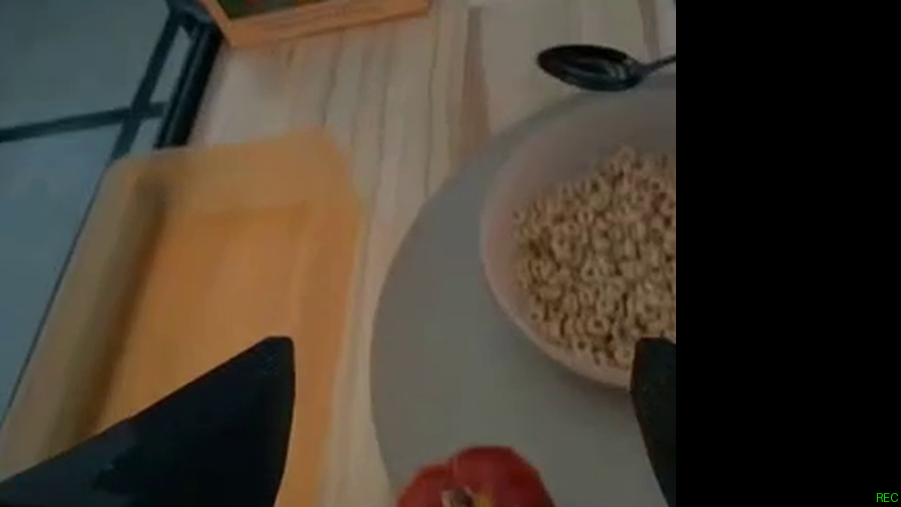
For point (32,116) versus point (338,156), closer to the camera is point (338,156).
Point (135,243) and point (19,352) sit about 1.44 m from each other.
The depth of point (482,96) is 0.50 m.
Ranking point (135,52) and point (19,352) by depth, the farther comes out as point (135,52).
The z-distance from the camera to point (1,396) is 1.74 m.
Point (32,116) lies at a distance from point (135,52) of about 0.41 m.
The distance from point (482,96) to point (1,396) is 1.62 m.
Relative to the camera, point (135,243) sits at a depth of 0.53 m.
